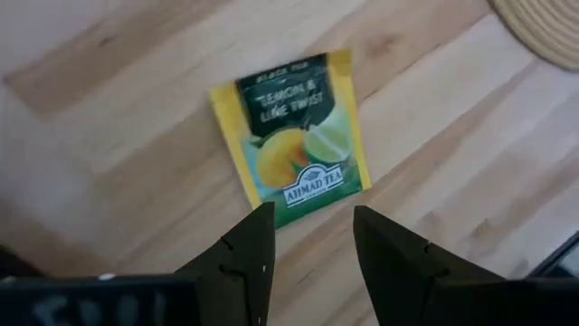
Give the horizontal offset in the image from the fingertips to the green-and-yellow tea sachet @ (286, 108). Answer in a sentence.
With respect to the gripper tips, the lateral displacement of the green-and-yellow tea sachet @ (286, 108) is 13 mm to the left.
What's the along-axis gap between the gripper tips and the green-and-yellow tea sachet @ (286, 108)? Answer in a sentence.
For the fingertips to be even with the green-and-yellow tea sachet @ (286, 108), the arm must advance 39 mm.
How far above or below the gripper's pointing line is the green-and-yellow tea sachet @ (286, 108) in the wrist camera image? Answer in a sentence.
Measured in the wrist cam image, the green-and-yellow tea sachet @ (286, 108)'s vertical distance from the end effector's aim line is 34 mm up.
